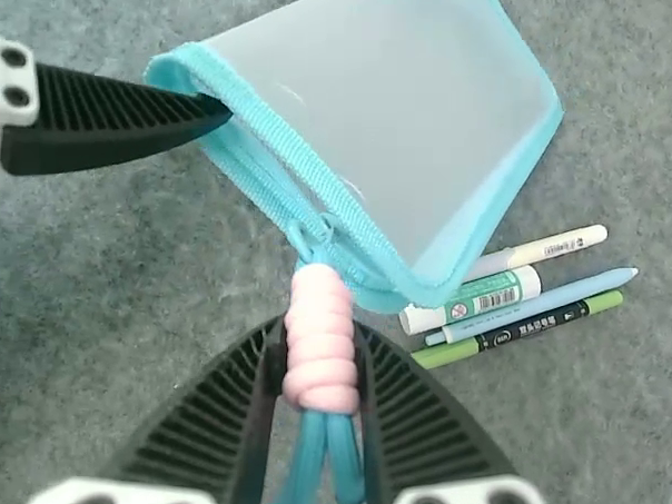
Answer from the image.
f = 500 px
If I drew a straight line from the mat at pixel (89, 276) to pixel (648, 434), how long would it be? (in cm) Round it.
34
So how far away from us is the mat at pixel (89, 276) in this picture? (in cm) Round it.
27
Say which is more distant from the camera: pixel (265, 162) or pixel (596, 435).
pixel (596, 435)
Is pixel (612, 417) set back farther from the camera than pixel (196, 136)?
Yes
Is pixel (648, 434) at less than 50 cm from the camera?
Yes
